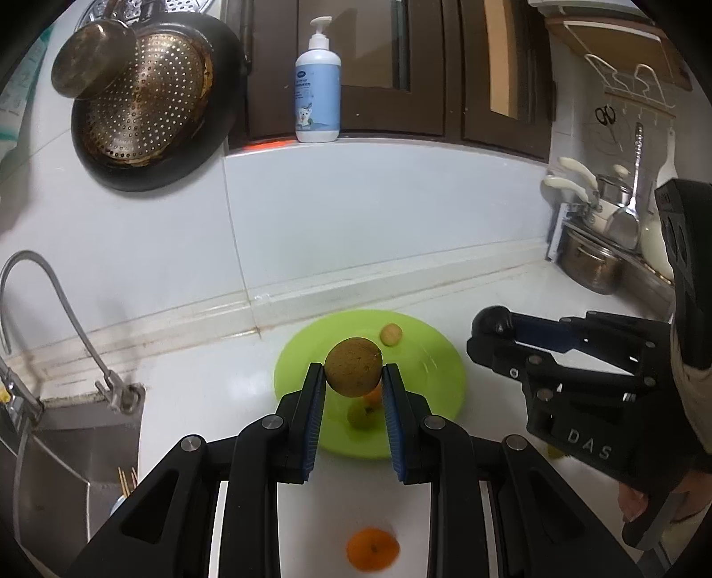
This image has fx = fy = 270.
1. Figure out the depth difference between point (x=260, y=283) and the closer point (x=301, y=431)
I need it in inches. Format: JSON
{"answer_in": 12}
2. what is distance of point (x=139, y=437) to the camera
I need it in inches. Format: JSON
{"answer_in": 9}
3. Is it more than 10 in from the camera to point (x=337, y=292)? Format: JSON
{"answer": true}
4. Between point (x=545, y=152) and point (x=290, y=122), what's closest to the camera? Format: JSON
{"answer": "point (x=290, y=122)"}
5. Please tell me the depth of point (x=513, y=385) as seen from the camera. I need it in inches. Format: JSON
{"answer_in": 11}
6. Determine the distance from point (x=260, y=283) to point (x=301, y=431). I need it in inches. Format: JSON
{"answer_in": 13}
